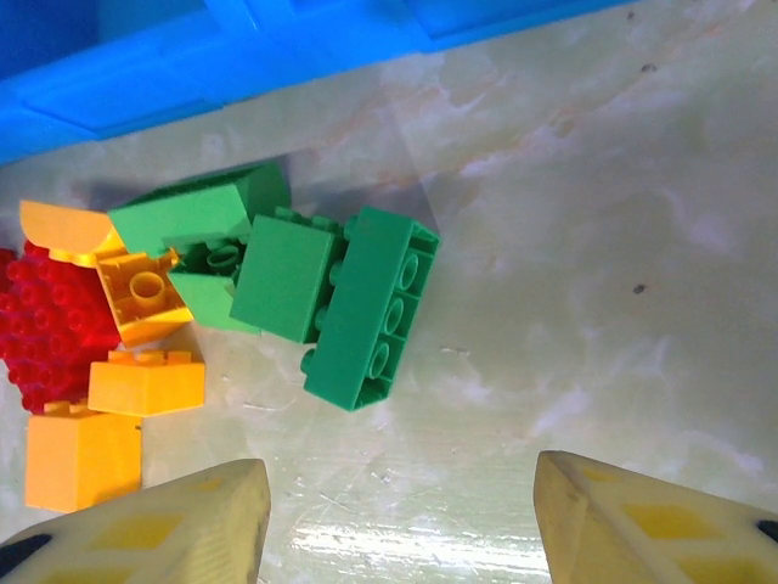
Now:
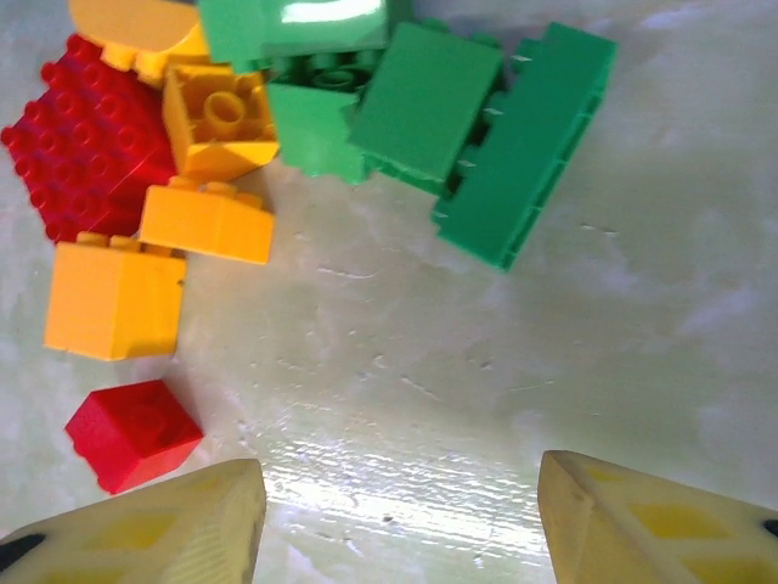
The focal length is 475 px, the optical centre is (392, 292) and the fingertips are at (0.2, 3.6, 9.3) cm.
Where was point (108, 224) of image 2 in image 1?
[71, 389]
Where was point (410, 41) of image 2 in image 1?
[264, 232]
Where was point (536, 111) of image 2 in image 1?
[363, 278]
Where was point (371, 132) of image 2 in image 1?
[245, 308]
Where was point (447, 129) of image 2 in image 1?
[300, 300]
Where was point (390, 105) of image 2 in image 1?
[256, 285]
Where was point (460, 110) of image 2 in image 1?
[307, 284]
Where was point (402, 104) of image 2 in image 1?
[265, 282]
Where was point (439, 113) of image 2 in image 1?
[292, 287]
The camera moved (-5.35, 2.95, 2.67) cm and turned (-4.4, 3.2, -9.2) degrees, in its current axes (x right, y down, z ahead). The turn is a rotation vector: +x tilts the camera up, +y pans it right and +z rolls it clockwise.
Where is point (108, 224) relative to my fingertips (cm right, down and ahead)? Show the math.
Same point in image 1: (71, 389)
Lens distortion: small
Without the rotation = (71, 389) rotated by (4.4, -3.2, 9.2) degrees = (25, 299)
Parallax in x = 25 - 108 = -83 px
Pixels from centre = 25 - 392 = -367 px
Depth = (focal length * move right - pixels from centre * move ahead) / parallax = (475 * (-5.35) - (-367) * 2.67) / (-83) = (-2541.25 - (-979.89)) / (-83) = -1561.36 / (-83) = 18.8 cm
Right of the camera: about -11.4 cm
Down from the camera: about -2.7 cm
From the fingertips = (right, down, depth) - fingertips = (-11.4, -2.7, 18.8) - (0.2, 3.6, 9.3) = (-11.6, -6.3, 9.5) cm
Between the fingers? no
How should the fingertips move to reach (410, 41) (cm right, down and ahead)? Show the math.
Same point in image 1: (264, 232)
Lens distortion: small
Without the rotation = (264, 232) rotated by (4.4, -3.2, 9.2) degrees = (248, 171)
Parallax in x = 248 - 410 = -162 px
Pixels from centre = 248 - 392 = -144 px
Depth = (focal length * move right - pixels from centre * move ahead) / parallax = (475 * (-5.35) - (-144) * 2.67) / (-162) = (-2541.25 - (-384.48)) / (-162) = -2156.77 / (-162) = 13.3 cm
Right of the camera = (x - centre x) * depth / focal length = (410 - 392) * 13.3 / 475 = 0.5 cm
Down from the camera = (y - centre y) * depth / focal length = (41 - 292) * 13.3 / 475 = -7.0 cm
From the fingertips = (right, down, depth) - fingertips = (0.5, -7.0, 13.3) - (0.2, 3.6, 9.3) = (0.3, -10.6, 4.0) cm
Between the fingers? no
